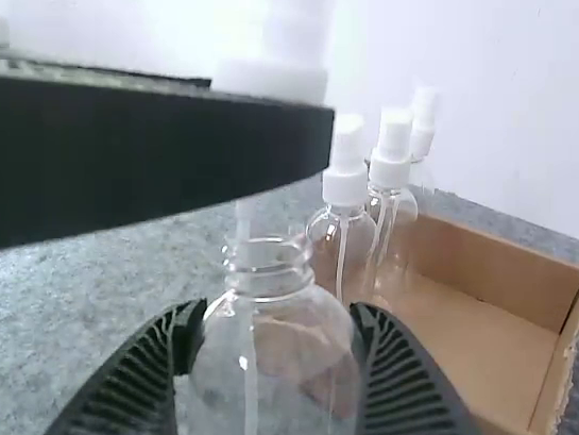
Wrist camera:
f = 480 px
What margin of depth does point [63, 346] have over the bottle at [276, 373]? In m, please.
Answer:
0.180
What margin of depth does point [513, 31] have over point [187, 134]? In m, please.
Answer:
0.340
What margin of depth does point [412, 262] have over point [89, 323]? In m, please.
Answer:
0.061
What margin of depth does point [162, 296] have over point [420, 420]? In m, please.
Answer:
0.245
